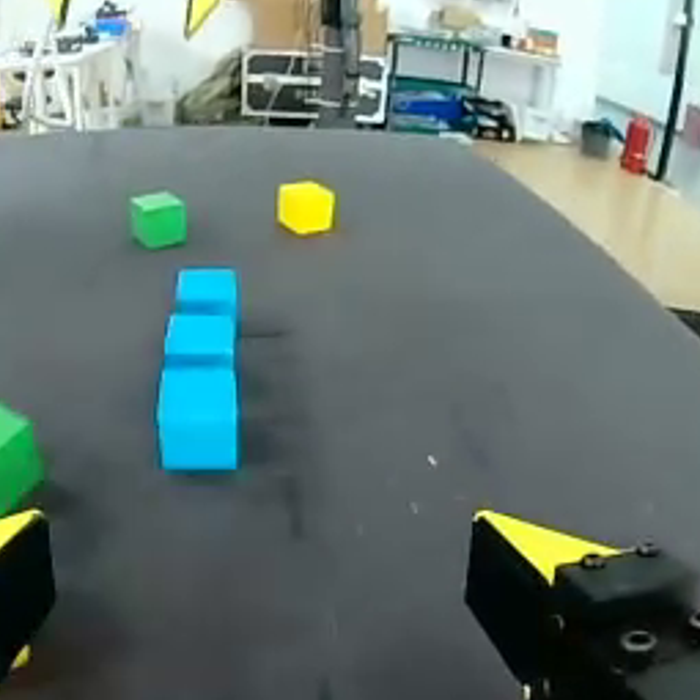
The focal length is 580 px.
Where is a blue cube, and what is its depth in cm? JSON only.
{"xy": [199, 393], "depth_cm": 22.3}
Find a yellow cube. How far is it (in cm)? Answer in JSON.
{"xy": [303, 201], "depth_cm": 42.9}
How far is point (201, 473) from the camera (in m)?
0.225
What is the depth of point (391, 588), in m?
0.181
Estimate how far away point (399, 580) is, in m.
0.184
